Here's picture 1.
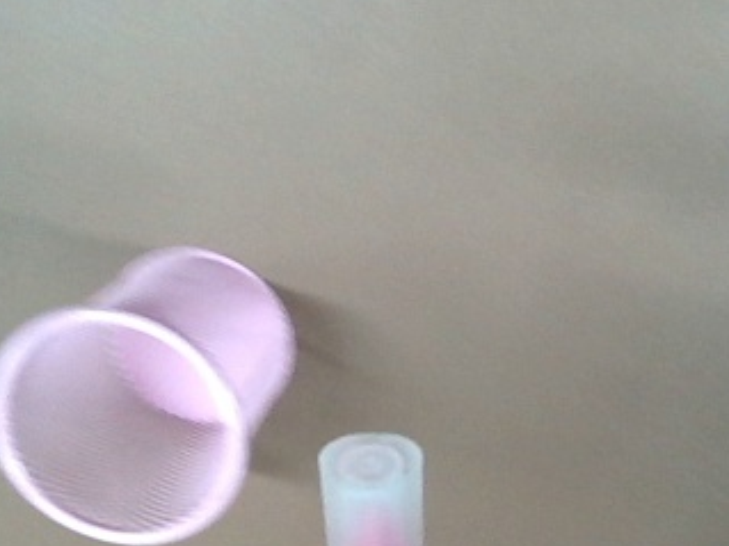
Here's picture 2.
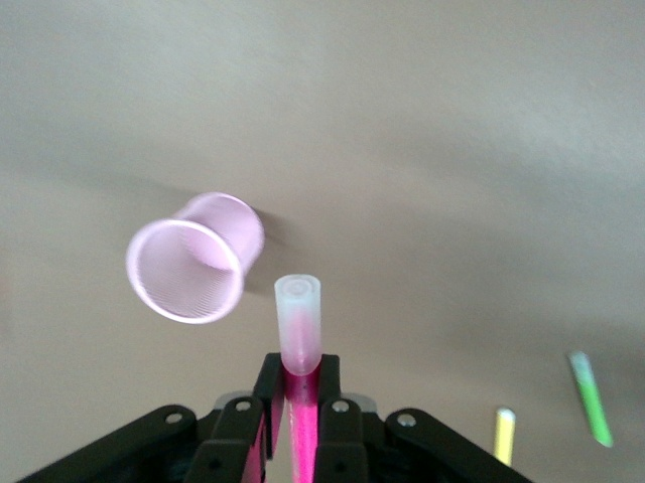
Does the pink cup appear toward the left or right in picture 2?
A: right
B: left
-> B
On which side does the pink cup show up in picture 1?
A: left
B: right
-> A
